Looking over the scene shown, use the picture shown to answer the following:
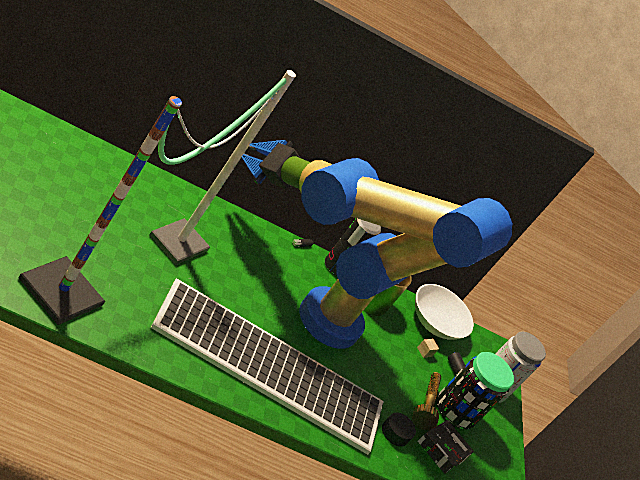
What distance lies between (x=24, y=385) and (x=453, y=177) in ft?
3.572

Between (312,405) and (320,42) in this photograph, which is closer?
(312,405)

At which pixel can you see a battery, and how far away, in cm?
(456, 362), 249.6 cm

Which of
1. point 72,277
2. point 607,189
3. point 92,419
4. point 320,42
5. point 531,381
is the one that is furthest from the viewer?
point 607,189

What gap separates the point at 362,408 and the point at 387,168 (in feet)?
2.443

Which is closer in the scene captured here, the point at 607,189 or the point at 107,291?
the point at 107,291

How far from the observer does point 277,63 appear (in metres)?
2.714

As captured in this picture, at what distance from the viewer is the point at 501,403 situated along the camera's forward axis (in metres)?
2.517

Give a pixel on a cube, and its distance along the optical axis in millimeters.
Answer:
(428, 348), 2477 millimeters

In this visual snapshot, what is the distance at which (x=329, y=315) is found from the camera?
2.359 m

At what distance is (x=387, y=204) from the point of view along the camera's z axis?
2176 millimetres

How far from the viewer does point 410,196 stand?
2176 millimetres

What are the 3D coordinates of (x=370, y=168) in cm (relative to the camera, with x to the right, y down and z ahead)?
(8.8, -12.4, 224.1)

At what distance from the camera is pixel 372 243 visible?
2.286 meters

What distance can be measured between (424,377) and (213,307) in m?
0.454

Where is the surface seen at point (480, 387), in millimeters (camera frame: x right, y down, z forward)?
(289, 266, 2328)

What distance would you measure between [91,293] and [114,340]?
0.089m

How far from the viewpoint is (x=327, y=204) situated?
86.33 inches

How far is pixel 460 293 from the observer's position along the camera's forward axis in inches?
121.11
